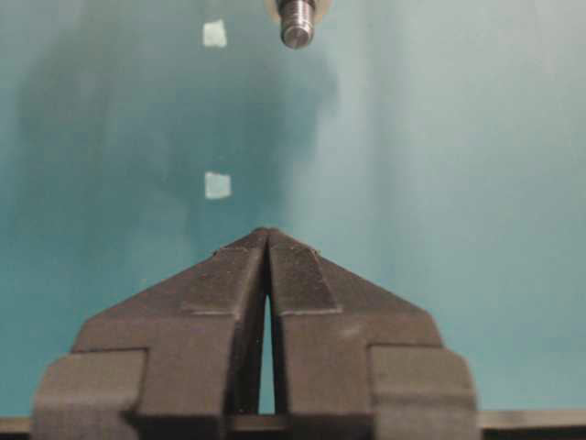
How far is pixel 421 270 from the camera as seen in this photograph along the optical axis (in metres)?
0.24

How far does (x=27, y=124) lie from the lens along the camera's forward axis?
9.77 inches

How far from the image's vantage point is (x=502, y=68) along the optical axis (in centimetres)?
27.4

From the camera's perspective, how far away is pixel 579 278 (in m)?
0.24

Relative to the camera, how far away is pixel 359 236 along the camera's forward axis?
242 mm

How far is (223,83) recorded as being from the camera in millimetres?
261

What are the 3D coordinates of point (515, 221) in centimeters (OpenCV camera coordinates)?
(9.9, 0.2, 24.6)

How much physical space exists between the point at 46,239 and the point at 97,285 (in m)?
0.03

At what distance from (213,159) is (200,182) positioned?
0.039 ft

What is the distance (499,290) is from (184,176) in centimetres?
13.8

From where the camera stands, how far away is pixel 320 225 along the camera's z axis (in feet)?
0.80

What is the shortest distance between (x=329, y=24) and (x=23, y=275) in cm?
17.5

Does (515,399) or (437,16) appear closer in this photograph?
(515,399)

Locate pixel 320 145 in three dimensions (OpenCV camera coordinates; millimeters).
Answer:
(17, -31, 254)

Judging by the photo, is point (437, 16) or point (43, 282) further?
point (437, 16)

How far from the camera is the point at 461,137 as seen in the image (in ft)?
0.85

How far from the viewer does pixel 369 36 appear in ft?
0.90

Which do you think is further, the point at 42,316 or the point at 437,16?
the point at 437,16

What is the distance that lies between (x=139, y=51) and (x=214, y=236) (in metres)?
0.10

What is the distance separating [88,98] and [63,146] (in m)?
0.02

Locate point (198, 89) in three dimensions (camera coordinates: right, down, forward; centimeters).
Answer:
(-3.7, -5.6, 25.9)
